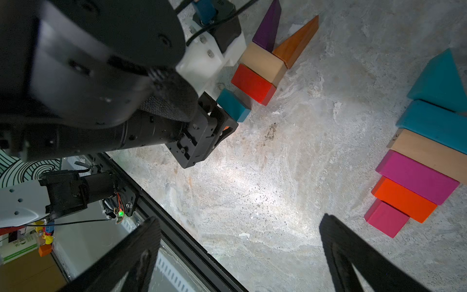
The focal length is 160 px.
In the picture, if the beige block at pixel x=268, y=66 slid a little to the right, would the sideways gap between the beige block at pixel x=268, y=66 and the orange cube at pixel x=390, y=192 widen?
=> no
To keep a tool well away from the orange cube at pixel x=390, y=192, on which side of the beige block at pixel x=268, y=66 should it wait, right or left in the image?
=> left
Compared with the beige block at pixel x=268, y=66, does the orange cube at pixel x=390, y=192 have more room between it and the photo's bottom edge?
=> no
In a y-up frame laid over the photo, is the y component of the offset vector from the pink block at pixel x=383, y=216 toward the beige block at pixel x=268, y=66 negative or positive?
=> positive
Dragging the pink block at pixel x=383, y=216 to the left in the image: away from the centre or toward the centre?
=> toward the centre
